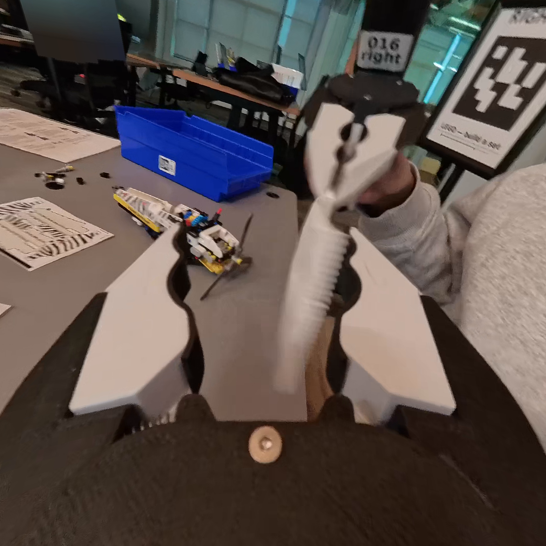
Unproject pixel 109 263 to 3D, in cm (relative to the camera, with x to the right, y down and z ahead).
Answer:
(-19.5, -1.3, 33.6)

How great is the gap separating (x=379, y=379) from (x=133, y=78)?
471.1cm

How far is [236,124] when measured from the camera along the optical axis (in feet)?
5.609

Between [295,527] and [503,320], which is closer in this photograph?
[295,527]

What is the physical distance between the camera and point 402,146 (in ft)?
0.603

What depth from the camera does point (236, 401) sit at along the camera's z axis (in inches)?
9.82

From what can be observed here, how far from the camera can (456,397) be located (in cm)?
6.4

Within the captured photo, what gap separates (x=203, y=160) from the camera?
0.520 m

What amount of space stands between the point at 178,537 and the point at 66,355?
0.050 m

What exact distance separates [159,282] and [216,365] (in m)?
0.196

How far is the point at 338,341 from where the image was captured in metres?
0.077

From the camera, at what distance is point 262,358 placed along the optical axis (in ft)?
0.959

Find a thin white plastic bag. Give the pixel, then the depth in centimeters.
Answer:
[312,283], 15.8 centimeters

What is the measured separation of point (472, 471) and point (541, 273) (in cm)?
28.3

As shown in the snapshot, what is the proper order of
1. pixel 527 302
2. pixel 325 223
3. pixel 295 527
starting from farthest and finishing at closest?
pixel 527 302
pixel 325 223
pixel 295 527

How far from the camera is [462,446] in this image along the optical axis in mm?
57

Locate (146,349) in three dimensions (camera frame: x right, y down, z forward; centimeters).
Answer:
(-3.2, 1.9, 7.3)

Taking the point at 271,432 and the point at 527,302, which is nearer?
the point at 271,432
